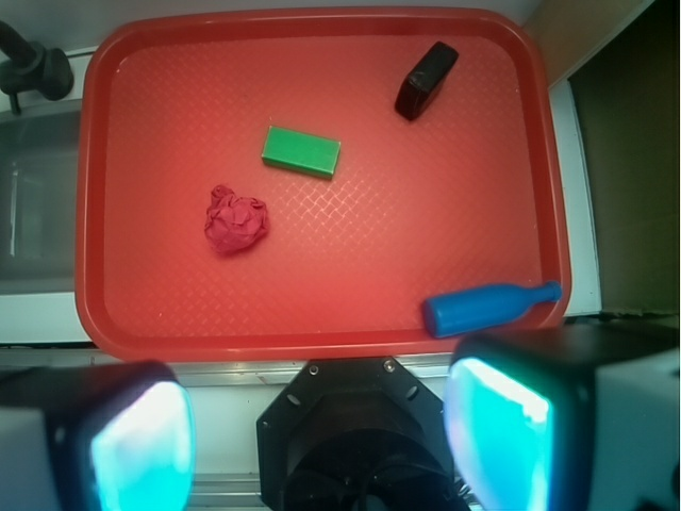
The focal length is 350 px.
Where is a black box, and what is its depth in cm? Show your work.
Location: (426, 80)
Opposite edges: (402, 115), (446, 45)
Apparent size = sqrt((446 - 402)**2 + (115 - 45)**2) = 83 px
True size ~ 6.3 cm
Distance from the camera = focal length * true size / apparent size = 350 * 6.3 / 83 = 26.6 cm
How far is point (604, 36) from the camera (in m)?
0.22
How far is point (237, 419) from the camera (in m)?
0.28
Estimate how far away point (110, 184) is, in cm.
29.5
